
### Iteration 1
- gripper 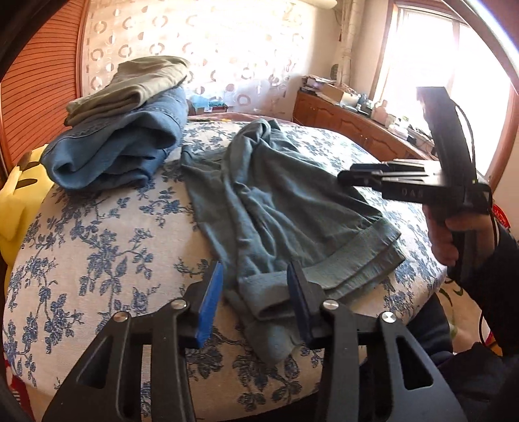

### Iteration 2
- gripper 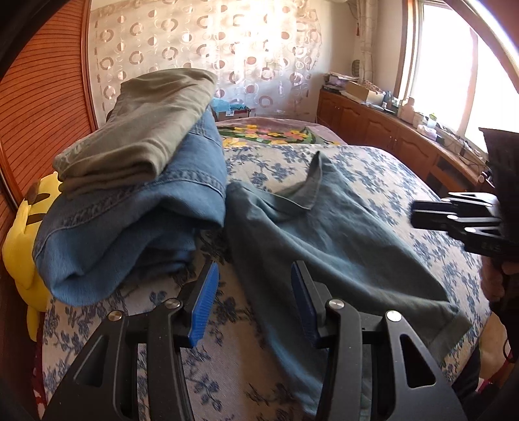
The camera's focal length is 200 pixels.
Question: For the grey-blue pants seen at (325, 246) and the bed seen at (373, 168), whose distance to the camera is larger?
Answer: Looks like the bed.

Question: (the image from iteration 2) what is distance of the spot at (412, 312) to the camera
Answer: Its depth is about 11.9 centimeters.

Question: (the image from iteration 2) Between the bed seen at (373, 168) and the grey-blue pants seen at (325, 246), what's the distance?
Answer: Just about 26.7 centimeters.

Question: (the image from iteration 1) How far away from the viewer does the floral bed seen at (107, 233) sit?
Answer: The floral bed seen at (107, 233) sits about 15.0 centimeters away.

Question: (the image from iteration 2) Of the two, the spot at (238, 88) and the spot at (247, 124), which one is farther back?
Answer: My answer is the spot at (238, 88).

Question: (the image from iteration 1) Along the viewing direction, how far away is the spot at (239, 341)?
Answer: The camera is 11.2 centimeters from the spot at (239, 341).

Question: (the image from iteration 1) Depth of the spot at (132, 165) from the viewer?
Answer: 18.1 centimeters from the camera.

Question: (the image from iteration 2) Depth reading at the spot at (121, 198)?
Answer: It's 11.0 centimeters away.

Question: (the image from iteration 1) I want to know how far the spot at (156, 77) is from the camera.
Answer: I'd estimate 17.6 centimeters.

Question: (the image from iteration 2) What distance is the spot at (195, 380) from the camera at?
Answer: 10.3 centimeters from the camera.

